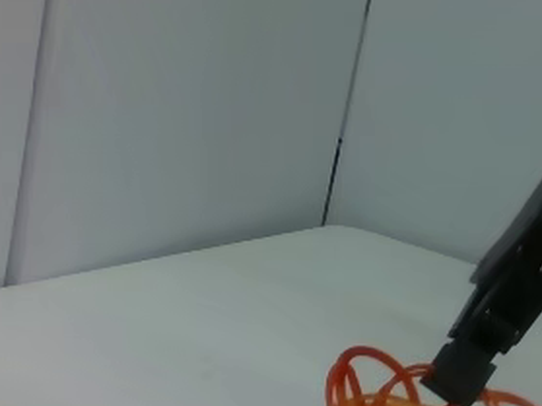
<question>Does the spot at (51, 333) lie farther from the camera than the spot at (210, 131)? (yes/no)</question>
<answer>No</answer>
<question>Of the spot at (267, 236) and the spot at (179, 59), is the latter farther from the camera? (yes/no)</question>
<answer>No</answer>
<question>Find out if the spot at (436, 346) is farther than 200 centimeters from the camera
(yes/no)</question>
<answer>No</answer>
